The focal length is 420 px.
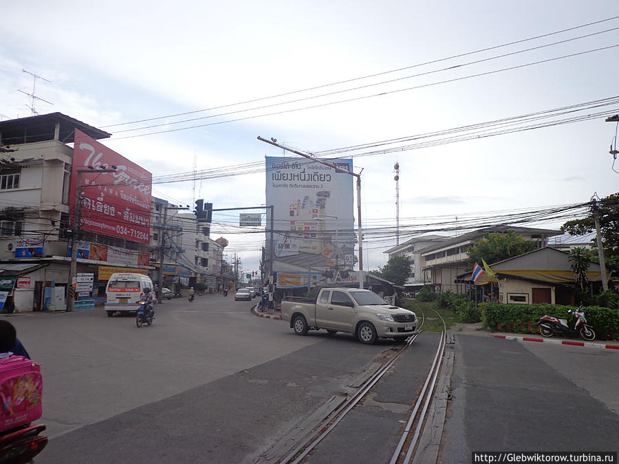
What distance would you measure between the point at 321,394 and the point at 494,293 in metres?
27.9

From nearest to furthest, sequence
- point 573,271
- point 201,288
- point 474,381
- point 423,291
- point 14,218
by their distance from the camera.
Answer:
1. point 474,381
2. point 573,271
3. point 14,218
4. point 423,291
5. point 201,288

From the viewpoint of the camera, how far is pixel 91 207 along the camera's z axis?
32.4 metres

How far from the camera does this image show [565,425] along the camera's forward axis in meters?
5.43

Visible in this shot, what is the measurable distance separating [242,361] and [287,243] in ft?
140

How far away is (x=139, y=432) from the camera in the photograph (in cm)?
493

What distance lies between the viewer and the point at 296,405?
6250 mm

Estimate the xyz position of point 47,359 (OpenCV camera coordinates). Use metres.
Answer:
(-5.89, 2.88, 9.48)

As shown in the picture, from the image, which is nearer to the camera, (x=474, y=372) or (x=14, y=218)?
(x=474, y=372)

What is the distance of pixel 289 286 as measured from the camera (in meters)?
37.2

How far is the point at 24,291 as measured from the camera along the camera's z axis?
26500 millimetres

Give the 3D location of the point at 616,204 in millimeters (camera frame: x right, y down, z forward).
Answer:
(14025, -1256, 19234)

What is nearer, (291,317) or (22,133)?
(291,317)

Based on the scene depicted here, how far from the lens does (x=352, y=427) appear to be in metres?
5.28

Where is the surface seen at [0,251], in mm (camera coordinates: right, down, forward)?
(-23100, 1490, 31469)

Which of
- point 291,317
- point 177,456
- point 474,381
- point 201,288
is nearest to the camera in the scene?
point 177,456

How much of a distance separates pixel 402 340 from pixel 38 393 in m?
11.8

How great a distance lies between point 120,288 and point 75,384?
57.4ft

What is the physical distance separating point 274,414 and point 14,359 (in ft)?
10.8

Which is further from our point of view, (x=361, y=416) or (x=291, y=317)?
(x=291, y=317)

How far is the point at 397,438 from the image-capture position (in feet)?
16.2

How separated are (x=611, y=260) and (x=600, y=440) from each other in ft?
69.4

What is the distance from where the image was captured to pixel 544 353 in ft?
40.3
